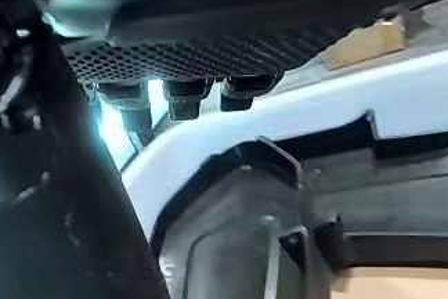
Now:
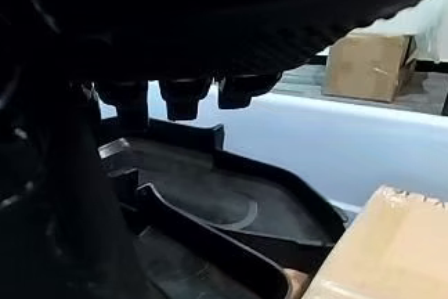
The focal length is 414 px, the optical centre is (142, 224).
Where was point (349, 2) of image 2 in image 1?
on the gripper
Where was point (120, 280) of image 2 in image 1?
on the gripper
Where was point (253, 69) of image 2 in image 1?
on the gripper
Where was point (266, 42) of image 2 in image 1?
on the gripper
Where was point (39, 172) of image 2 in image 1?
on the gripper
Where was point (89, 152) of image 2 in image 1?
on the gripper
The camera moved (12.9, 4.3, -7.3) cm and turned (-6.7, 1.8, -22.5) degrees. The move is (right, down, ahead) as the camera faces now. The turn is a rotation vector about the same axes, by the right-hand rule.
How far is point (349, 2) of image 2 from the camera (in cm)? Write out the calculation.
Same point in image 1: it moves with the camera, so can't triangulate
Depth ≈ 5.0 cm
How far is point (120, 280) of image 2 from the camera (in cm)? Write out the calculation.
Same point in image 1: it moves with the camera, so can't triangulate
Depth ≈ 6.6 cm
